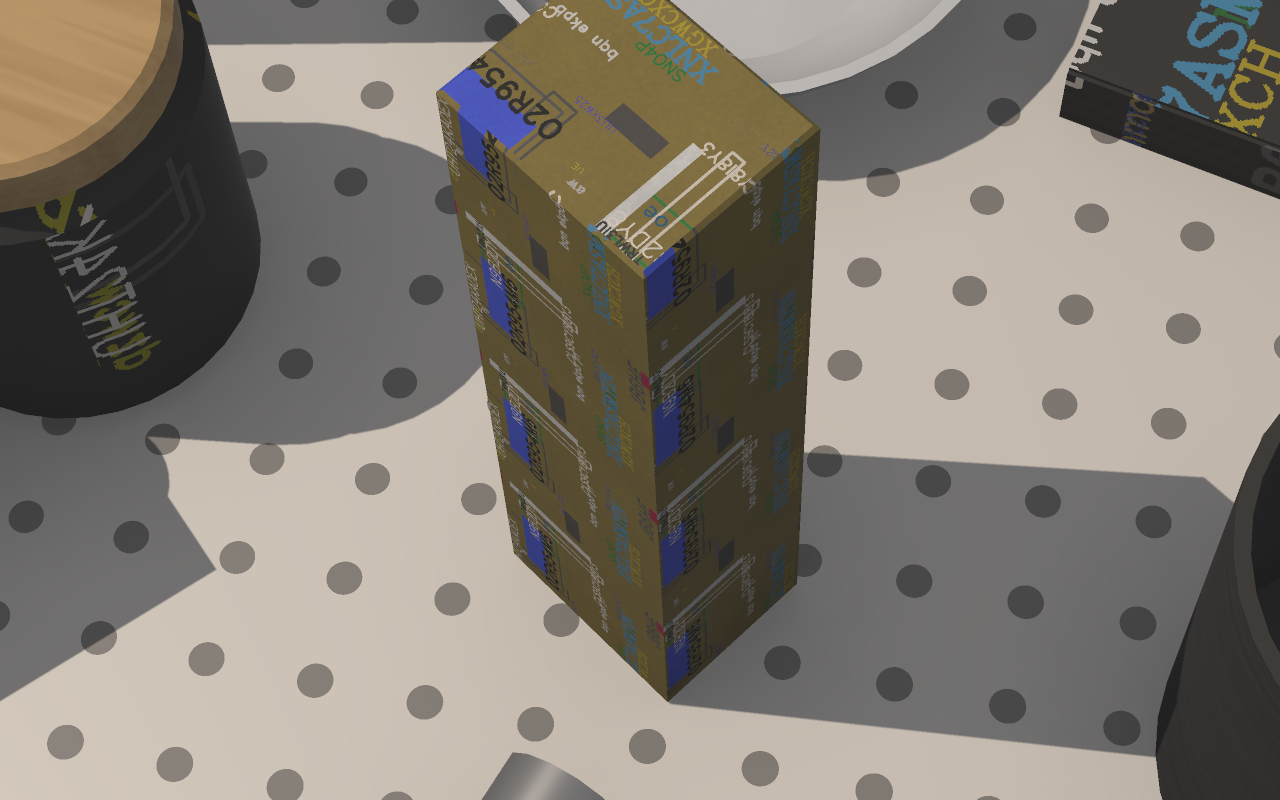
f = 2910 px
> Measure how far the box seen at [640, 318] and pixel [621, 674] are from each other.
[a] 6.5 in
[b] 3.4 in
[a]
> From this vantage point, how far off is pixel [378, 224]?
[a] 12.7 in
[b] 9.0 in
[c] 17.9 in
[d] 25.4 in
[d]
> Q: distance between pixel [732, 622] and pixel [378, 224]?
[a] 5.0 in
[b] 2.5 in
[c] 1.3 in
[a]
> Could you estimate how much farther pixel [107, 98] is from the camera than the box seen at [640, 318]?
[a] 5.9 in
[b] 3.8 in
[b]
> What is the distance between the camera and pixel [804, 307]?
[a] 19.3 in
[b] 41.7 in
[a]
> is the camera less than 39 in away from pixel [1158, 22]
[a] No
[b] Yes
[b]
> From the camera, how far is pixel [732, 622]?
[a] 5.8 in
[b] 11.6 in
[c] 2.9 in
[d] 23.1 in
[d]
> distance camera pixel [461, 65]
[a] 12.7 in
[b] 26.1 in
[b]
